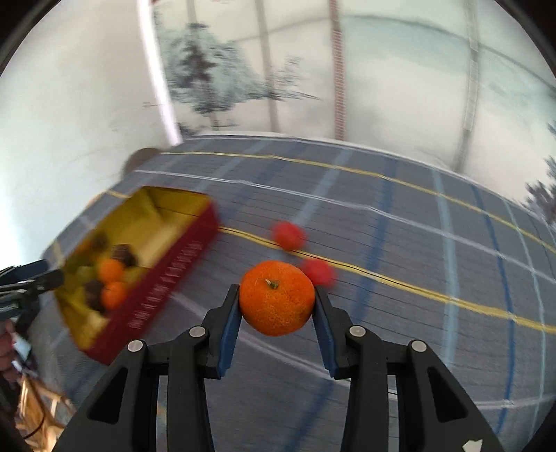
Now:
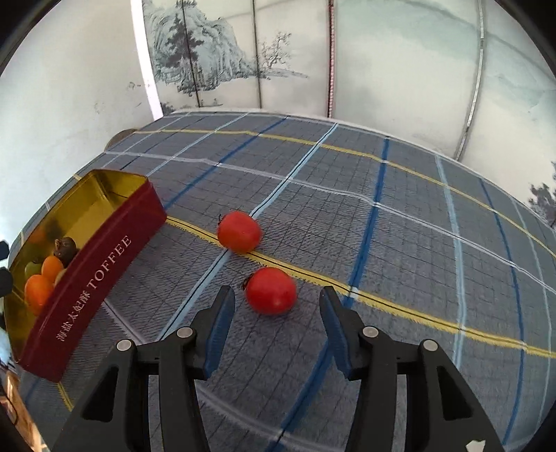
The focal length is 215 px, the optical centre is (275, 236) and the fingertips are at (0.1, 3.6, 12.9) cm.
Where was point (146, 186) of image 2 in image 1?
[206, 202]
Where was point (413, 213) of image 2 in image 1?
[414, 219]
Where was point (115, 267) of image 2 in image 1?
[188, 266]
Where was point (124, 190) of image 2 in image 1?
[169, 205]
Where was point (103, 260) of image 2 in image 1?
[175, 261]
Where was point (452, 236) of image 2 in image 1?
[445, 235]
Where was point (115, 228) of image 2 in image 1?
[186, 234]
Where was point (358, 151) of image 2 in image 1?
[367, 170]
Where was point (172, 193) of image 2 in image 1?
[221, 208]
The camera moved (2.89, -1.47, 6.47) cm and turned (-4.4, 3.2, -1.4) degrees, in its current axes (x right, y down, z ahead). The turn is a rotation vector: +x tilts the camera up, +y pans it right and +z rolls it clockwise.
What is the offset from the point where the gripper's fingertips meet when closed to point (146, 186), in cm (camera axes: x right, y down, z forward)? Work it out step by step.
Same point in image 1: (206, 202)
Lens distortion: too large to triangulate
Depth by eye: about 17.1 cm
Right of the camera: about -12.2 cm
Down from the camera: about -4.7 cm
From the fingertips = (right, down, depth) - fingertips = (-12.2, -4.7, 17.1) - (0.1, 3.6, 12.9) = (-12.3, -8.3, 4.2) cm
Between the fingers? no
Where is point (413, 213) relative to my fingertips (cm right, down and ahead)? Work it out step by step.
Same point in image 1: (414, 219)
Lens distortion: too large to triangulate
Depth by eye: about 19.8 cm
Right of the camera: about 15.0 cm
Down from the camera: about -2.5 cm
From the fingertips = (right, down, depth) - fingertips = (15.0, -2.5, 19.8) - (0.1, 3.6, 12.9) = (14.9, -6.1, 6.9) cm
Between the fingers? no
